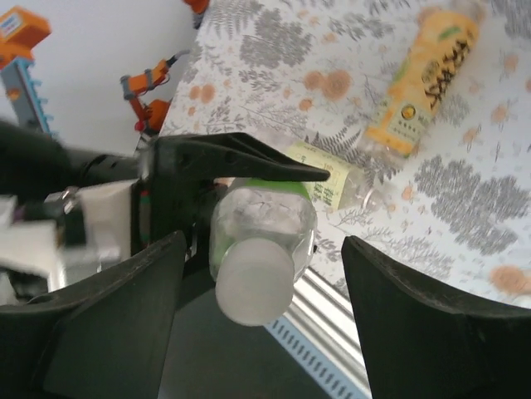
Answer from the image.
Prompt: Looking at this photo, which side of the white bottle cap located at (253, 278) holds the yellow-orange bottle located at (423, 79), right or left?
Response: right

Prompt: Would the white bottle cap located at (253, 278) need a longer hook than the yellow-orange bottle located at (423, 79) to pull it in to the camera?
Response: no

Prompt: Coming at the yellow-orange bottle located at (423, 79) from the side opposite the white bottle cap located at (253, 278): is that the left or right in the camera image?
Response: right

